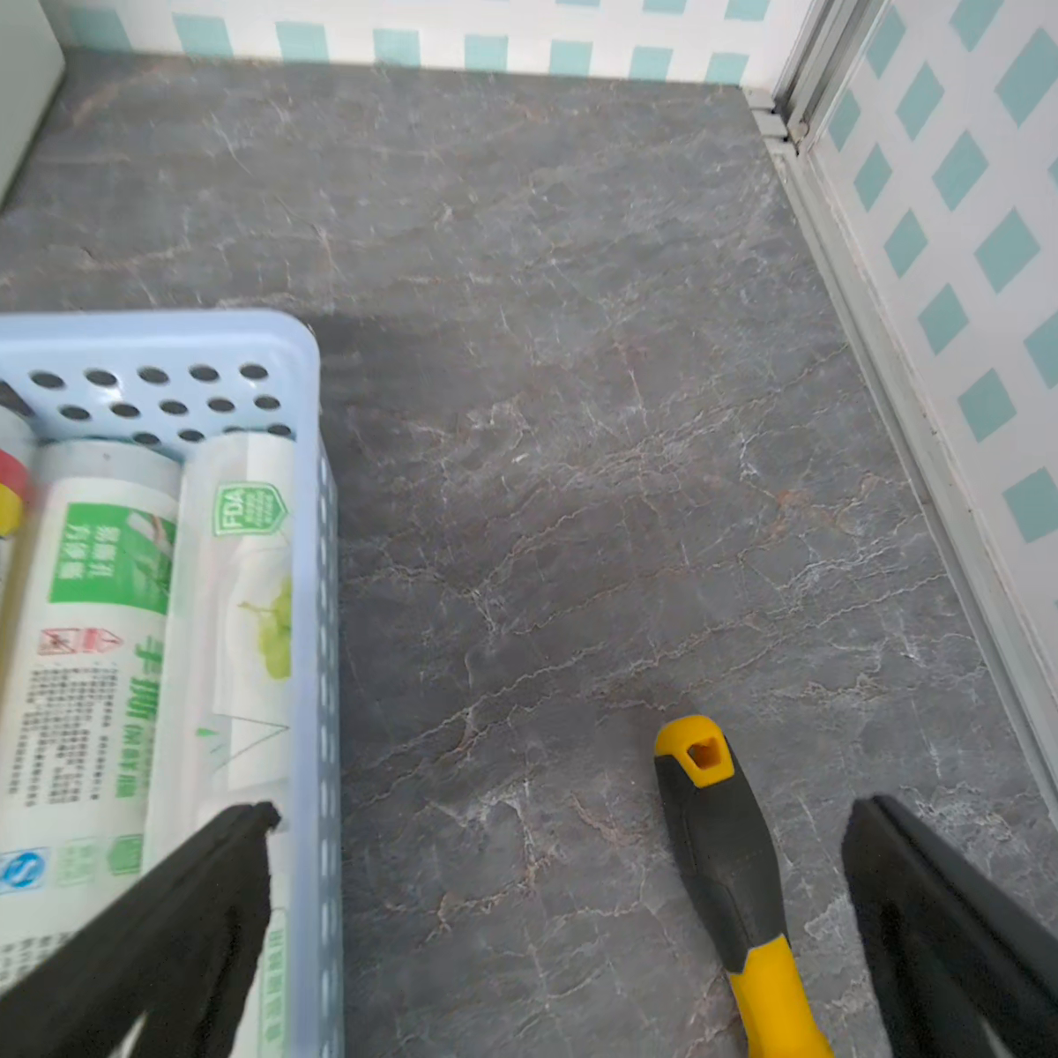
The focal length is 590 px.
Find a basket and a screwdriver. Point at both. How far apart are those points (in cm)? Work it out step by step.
Basket: pixel (163, 380), depth ≈ 19.8 cm
Screwdriver: pixel (716, 824), depth ≈ 19.3 cm
Difference in the image plane ≈ 22.8 cm
Depth difference = 19.8 − 19.3 = 0.5 cm
Distance = √(difference in the image plane² + depth difference²) = √(22.8² + 0.5²) = 22.8 cm
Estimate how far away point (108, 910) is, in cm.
7.0
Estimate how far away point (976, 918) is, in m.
0.069
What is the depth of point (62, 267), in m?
0.286
